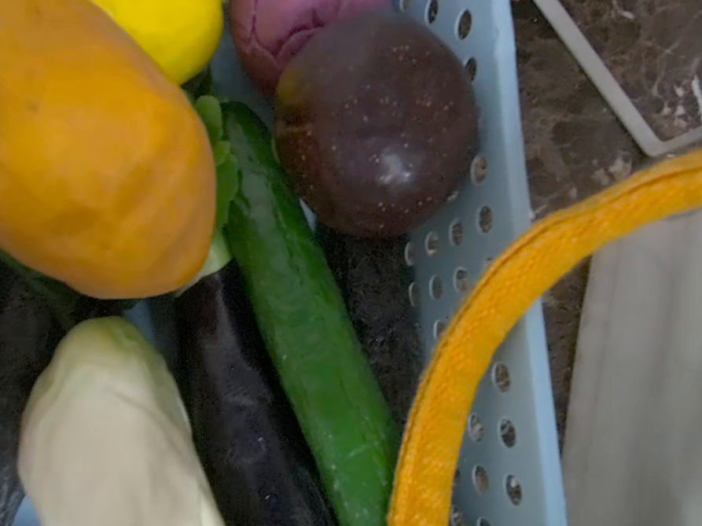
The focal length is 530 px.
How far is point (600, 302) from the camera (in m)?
0.246
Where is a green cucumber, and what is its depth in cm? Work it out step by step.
Location: (327, 376)
Edge pixels: (278, 373), (359, 342)
Apparent span = √((359 − 278)² + (373 − 342)²) = 87 px
Actual span ≈ 2.7 cm
Depth = focal length × actual span / apparent span = 530 × 2.7 / 87 = 16.4 cm
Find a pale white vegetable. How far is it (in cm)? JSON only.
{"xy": [118, 491], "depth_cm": 13.1}
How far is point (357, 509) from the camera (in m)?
0.158
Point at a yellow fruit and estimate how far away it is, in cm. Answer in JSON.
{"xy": [39, 123], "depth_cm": 10.7}
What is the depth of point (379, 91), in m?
0.140
